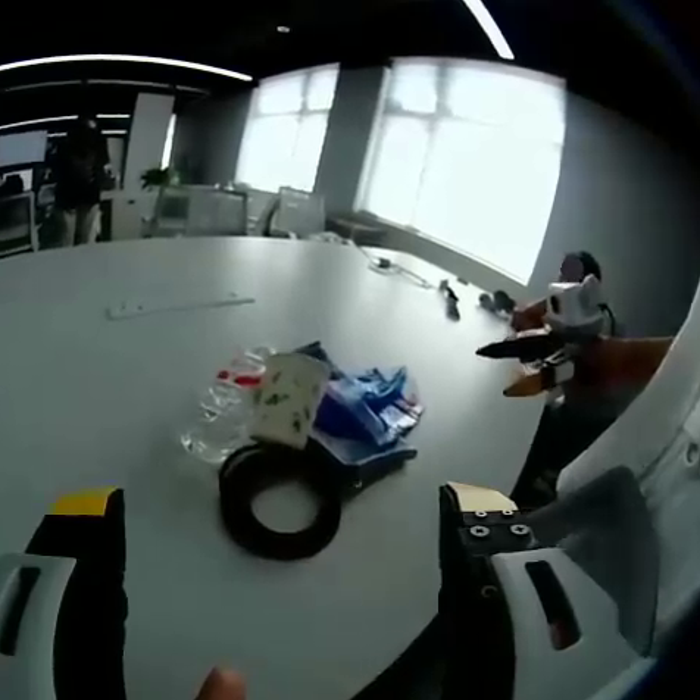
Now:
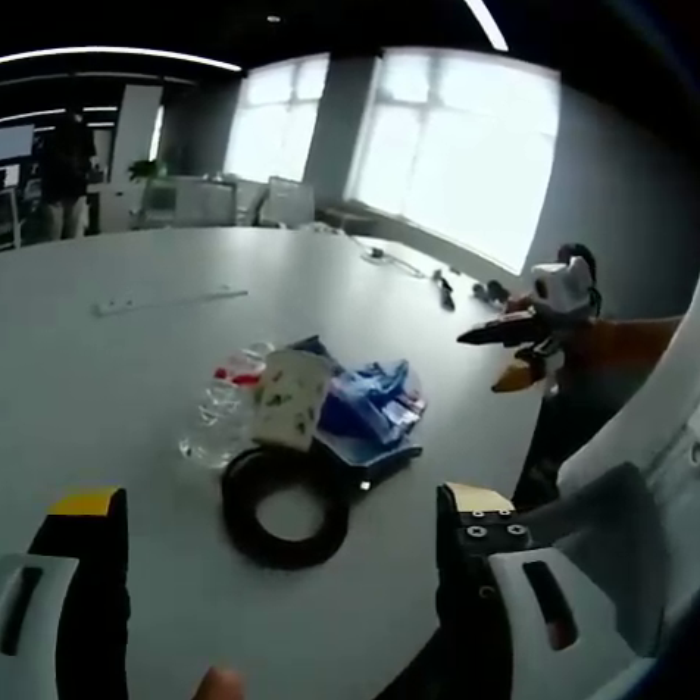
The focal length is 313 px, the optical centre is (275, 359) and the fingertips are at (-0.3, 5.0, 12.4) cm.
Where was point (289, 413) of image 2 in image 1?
[285, 411]
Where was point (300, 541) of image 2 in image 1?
[294, 534]
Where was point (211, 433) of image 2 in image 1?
[211, 429]
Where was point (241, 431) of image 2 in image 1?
[241, 429]
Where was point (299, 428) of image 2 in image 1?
[294, 426]
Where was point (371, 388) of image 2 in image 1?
[367, 392]
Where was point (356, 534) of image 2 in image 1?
[348, 530]
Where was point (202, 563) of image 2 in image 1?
[198, 552]
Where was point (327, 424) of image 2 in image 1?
[323, 424]
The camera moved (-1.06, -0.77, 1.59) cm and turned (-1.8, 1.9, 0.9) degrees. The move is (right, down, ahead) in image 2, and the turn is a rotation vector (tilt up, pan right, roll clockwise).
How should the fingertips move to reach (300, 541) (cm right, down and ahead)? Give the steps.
In image 1: (294, 534)
Lens distortion: too large to triangulate
Depth ~ 21.2 cm
Right of the camera ~ 2.0 cm
Down from the camera ~ 14.1 cm
Offset = (right, down, depth) - fingertips = (2.0, 14.1, 21.2) - (-0.3, 5.0, 12.4) = (2.3, 9.1, 8.8) cm
Between the fingers? no
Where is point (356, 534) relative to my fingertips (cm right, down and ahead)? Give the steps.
In image 1: (348, 530)
Lens distortion: too large to triangulate
Depth ~ 23.0 cm
Right of the camera ~ 6.9 cm
Down from the camera ~ 14.9 cm
Offset = (right, down, depth) - fingertips = (6.9, 14.9, 23.0) - (-0.3, 5.0, 12.4) = (7.2, 9.9, 10.6) cm
Between the fingers? no
